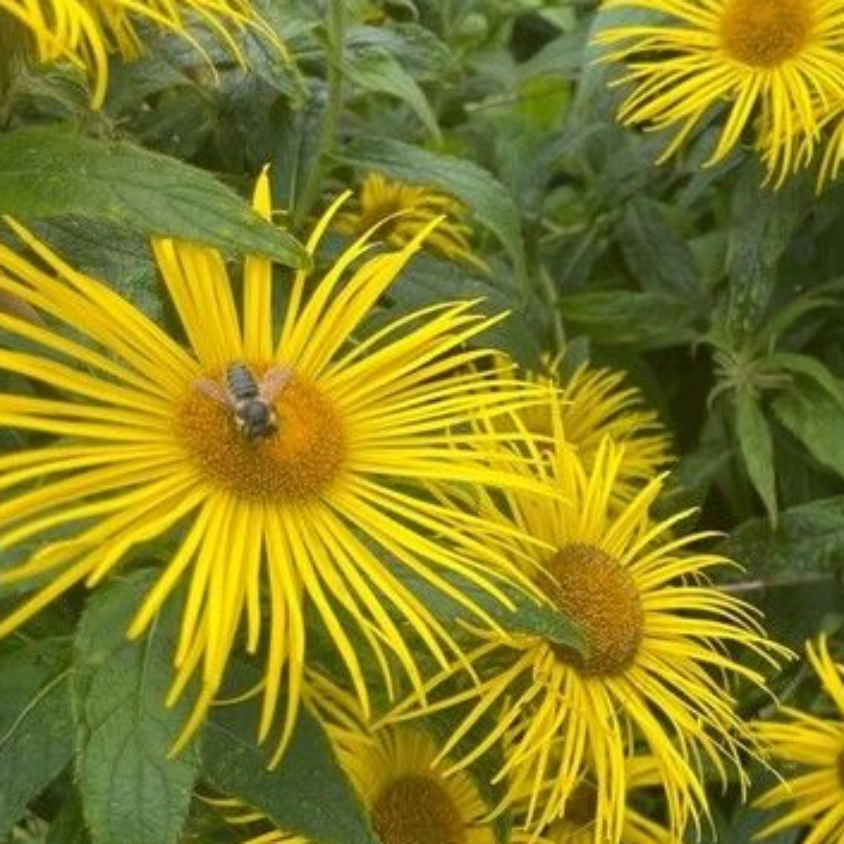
What would you say the width of the brown flower center at pixel (x=273, y=453) is? Answer: Maybe 3.5cm.
Find the distance between the green leaf at pixel (x=130, y=739) and the camera. Answer: The depth is 56.1cm.
How far off is the green stem at pixel (x=328, y=111) from whoever took this picture? Answer: Depth: 72.4cm.
The green leaf at pixel (x=130, y=739) and the brown flower center at pixel (x=273, y=453): distance? Answer: Around 6.8cm.
